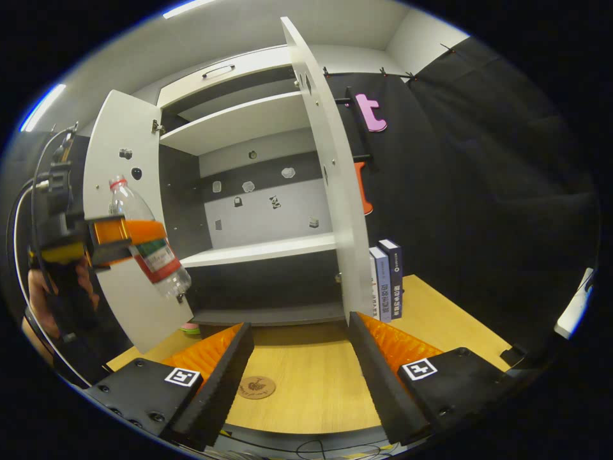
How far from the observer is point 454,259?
2.725 ft

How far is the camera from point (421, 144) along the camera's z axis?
0.788 metres

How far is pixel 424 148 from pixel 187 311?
4.067 ft

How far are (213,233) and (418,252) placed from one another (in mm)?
940

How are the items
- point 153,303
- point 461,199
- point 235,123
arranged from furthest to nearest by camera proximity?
point 461,199, point 235,123, point 153,303

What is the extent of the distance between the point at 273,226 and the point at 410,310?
65.0 cm

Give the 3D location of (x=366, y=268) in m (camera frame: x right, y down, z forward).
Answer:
(0.071, 0.051, 0.226)

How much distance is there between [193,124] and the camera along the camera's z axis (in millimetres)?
455

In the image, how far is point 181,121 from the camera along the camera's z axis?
0.576m

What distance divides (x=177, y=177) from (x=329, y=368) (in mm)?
834

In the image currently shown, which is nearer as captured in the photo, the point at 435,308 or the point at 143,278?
the point at 143,278

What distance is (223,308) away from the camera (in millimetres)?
643

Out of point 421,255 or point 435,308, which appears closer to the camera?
point 435,308

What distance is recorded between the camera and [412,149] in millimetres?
803

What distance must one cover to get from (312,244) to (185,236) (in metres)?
0.445

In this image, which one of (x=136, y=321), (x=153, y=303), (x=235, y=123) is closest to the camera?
(x=136, y=321)

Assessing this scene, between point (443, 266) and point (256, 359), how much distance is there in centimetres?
95.6

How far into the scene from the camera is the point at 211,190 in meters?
0.750

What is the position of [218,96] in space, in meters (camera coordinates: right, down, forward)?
(-0.297, -0.542, 0.520)

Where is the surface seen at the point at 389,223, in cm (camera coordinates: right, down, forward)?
(38.3, -3.3, 87.9)

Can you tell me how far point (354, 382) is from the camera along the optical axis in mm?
363

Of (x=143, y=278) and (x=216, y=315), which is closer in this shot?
(x=143, y=278)

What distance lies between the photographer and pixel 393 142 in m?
0.814
